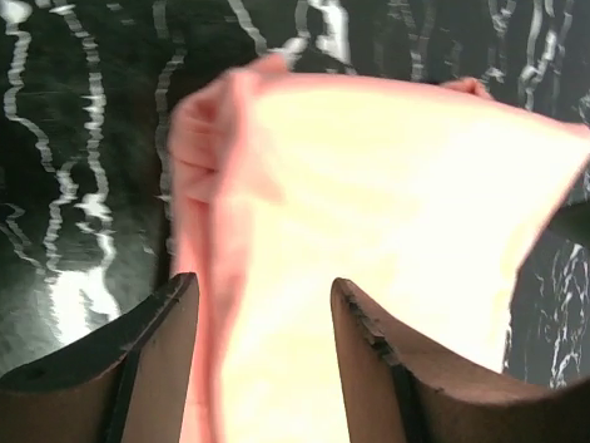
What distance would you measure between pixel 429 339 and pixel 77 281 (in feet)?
0.447

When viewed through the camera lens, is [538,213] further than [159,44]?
Yes

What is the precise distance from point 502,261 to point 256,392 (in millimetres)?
171

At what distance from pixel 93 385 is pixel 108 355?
0.018m

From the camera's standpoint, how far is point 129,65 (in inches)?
7.03

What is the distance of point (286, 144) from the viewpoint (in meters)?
0.182

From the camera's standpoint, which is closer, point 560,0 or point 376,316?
point 376,316

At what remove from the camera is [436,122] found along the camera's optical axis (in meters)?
0.217

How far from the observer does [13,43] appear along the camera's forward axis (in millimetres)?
153

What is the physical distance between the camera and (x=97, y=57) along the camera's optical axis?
0.170 metres

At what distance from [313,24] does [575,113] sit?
11.63 inches

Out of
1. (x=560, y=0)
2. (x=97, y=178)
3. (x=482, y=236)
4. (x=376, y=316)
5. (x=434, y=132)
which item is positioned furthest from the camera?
(x=560, y=0)

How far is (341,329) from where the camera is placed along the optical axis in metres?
0.136

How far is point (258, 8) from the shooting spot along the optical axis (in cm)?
20.9

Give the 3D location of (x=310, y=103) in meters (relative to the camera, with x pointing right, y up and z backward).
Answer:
(0.005, 0.043, -0.181)

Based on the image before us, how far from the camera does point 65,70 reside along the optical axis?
16.5cm

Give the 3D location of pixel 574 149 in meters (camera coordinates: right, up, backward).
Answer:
(0.145, 0.037, -0.260)

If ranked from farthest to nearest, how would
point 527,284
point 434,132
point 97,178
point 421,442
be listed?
point 527,284, point 434,132, point 97,178, point 421,442

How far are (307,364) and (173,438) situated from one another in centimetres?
12.1

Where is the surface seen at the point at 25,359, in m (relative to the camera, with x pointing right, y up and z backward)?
(-0.099, -0.051, -0.173)

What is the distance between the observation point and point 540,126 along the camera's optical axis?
0.248 m

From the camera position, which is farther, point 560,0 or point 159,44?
point 560,0

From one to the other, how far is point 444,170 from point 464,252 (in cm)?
6.0
